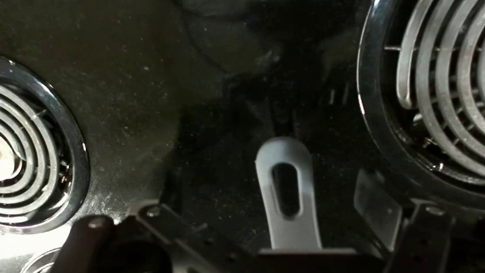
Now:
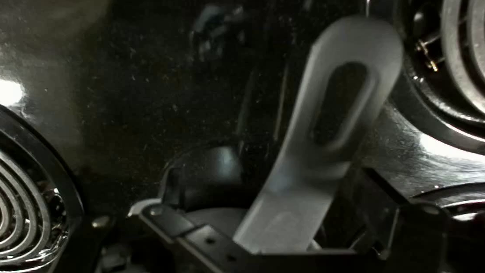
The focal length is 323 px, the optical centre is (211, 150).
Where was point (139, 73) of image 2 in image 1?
[223, 213]
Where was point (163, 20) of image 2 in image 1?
[232, 177]
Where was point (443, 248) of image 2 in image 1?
on the gripper
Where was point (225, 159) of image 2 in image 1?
hidden
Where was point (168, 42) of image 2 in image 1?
[238, 189]
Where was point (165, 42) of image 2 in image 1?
[236, 189]
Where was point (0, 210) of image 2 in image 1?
out of view
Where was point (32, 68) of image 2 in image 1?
hidden
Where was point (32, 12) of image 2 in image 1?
[149, 193]
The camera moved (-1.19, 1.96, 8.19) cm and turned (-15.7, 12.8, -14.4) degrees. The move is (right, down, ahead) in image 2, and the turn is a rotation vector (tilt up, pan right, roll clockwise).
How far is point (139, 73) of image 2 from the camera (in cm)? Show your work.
In image 1: (223, 213)
Lens distortion: small
Without the rotation = (223, 213) rotated by (15.7, -12.8, 14.4) degrees = (146, 116)
Shift in y = 116 − 73 = 43 px
Pixels from centre = 116 − 150 = -34 px
Depth = (focal length × move down − pixels from centre × move ahead) ÷ shift = (323 × 1.96 − (-34) × 8.19) ÷ 43 = (633.08 − (-278.46)) ÷ 43 = 911.54 ÷ 43 = 21.2 cm
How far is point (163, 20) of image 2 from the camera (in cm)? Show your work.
In image 1: (232, 177)
Lens distortion: small
Without the rotation = (232, 177) rotated by (15.7, -12.8, 14.4) degrees = (163, 83)
Shift in y = 83 − 20 = 63 px
Pixels from centre = 83 − 150 = -67 px
Depth = (focal length × move down − pixels from centre × move ahead) ÷ shift = (323 × 1.96 − (-67) × 8.19) ÷ 63 = (633.08 − (-548.73)) ÷ 63 = 1181.81 ÷ 63 = 18.8 cm
